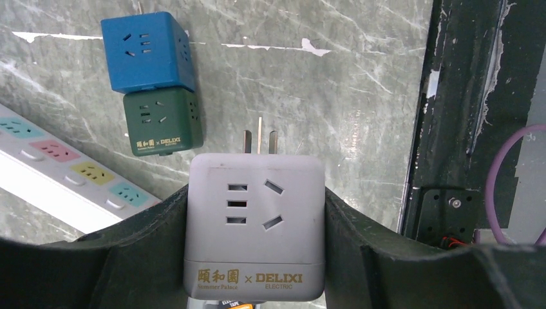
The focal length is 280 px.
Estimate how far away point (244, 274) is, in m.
0.103
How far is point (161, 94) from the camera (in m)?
0.244
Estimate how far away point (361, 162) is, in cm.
32.2
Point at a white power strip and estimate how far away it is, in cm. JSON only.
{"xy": [51, 175], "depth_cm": 24.2}
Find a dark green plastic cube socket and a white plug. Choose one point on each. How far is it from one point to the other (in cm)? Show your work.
Dark green plastic cube socket: pixel (161, 109), depth ≈ 24.5 cm
White plug: pixel (255, 259), depth ≈ 10.4 cm
Difference in the image plane ≈ 12.1 cm
Depth difference = 24.5 - 10.4 = 14.1 cm
Straight-line distance = √(difference in the image plane² + depth difference²) = √(12.1² + 14.1²) = 18.6 cm
